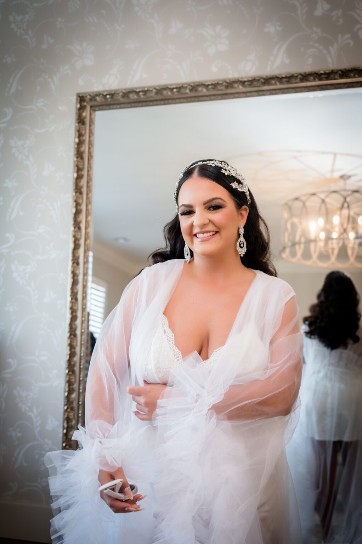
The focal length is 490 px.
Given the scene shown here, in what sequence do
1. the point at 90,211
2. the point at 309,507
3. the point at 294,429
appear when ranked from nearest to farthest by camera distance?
the point at 294,429, the point at 309,507, the point at 90,211

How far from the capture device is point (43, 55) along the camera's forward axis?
8.11 ft

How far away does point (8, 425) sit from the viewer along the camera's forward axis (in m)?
2.33

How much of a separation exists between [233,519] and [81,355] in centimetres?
119

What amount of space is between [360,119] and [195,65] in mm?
793

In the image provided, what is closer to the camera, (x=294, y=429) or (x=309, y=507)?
(x=294, y=429)

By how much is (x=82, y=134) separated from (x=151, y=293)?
111cm

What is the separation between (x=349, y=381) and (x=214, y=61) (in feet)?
5.07

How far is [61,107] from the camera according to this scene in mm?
2418

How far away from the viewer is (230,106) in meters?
2.20

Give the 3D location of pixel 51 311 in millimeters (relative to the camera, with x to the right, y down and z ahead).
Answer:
(-620, 189, 2326)

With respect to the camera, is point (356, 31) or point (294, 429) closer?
point (294, 429)

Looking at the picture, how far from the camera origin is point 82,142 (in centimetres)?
235

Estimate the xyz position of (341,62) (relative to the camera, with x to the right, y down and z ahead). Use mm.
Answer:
(701, -913, 2121)

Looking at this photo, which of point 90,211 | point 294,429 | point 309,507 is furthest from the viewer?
point 90,211

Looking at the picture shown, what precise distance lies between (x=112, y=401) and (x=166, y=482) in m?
0.32

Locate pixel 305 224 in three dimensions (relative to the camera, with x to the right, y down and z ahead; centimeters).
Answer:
(52, -20, 204)

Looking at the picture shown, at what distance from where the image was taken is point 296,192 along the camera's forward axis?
2.08m

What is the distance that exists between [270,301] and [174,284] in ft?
1.06

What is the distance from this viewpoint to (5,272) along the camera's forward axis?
241 cm

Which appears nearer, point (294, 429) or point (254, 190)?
point (294, 429)

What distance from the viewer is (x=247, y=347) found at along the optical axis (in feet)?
4.72

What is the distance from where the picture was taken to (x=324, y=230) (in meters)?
2.02
